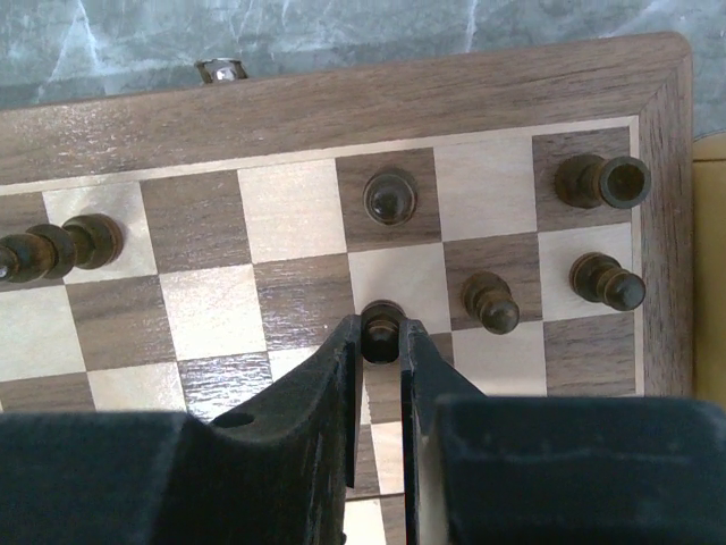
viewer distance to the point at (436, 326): 162 mm
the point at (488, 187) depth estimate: 152 mm
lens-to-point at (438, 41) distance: 168 mm
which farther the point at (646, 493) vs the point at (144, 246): The point at (144, 246)
